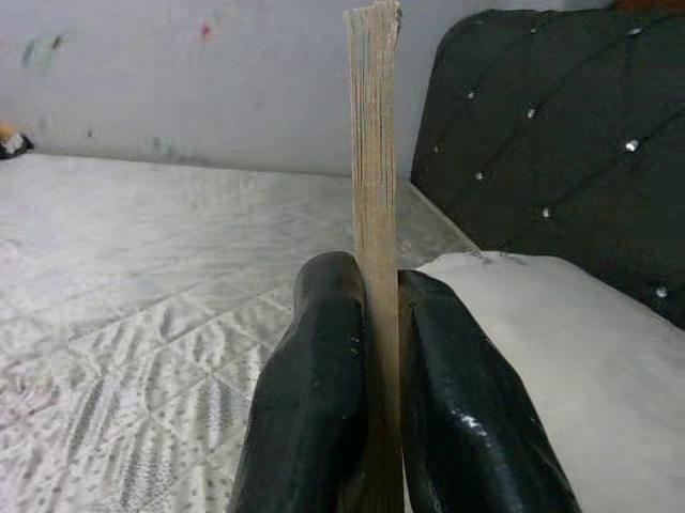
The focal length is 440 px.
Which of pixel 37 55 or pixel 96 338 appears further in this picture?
pixel 37 55

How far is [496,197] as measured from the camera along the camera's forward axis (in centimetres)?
105.8

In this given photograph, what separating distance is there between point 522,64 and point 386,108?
1.04m

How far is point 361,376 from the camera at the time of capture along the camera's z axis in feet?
0.20

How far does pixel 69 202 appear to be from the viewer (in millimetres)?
1024

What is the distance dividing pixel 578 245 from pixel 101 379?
2.713ft

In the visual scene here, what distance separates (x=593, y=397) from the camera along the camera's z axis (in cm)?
48.8

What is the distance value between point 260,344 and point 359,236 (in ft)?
2.08

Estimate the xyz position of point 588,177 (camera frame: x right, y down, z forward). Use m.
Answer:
(0.449, -0.144, 0.806)

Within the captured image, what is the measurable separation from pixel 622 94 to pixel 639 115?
0.06 m

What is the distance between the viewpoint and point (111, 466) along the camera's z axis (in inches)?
18.95

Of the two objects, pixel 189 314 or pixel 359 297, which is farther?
pixel 189 314

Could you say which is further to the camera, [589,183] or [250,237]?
[250,237]

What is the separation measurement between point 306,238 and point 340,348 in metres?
0.98

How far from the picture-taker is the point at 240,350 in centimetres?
67.5

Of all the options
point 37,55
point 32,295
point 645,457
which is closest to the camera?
point 645,457

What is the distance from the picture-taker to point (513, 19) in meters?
1.07

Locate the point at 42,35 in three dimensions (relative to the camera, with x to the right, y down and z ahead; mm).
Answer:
(-814, -590, 1174)

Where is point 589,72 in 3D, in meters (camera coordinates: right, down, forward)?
(0.453, -0.342, 0.809)

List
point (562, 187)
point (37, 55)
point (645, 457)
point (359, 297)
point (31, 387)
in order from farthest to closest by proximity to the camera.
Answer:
point (37, 55)
point (562, 187)
point (31, 387)
point (645, 457)
point (359, 297)

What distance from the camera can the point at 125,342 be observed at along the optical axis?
0.65m

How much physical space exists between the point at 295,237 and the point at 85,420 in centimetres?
60.1

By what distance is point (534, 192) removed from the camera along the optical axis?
93.5 centimetres
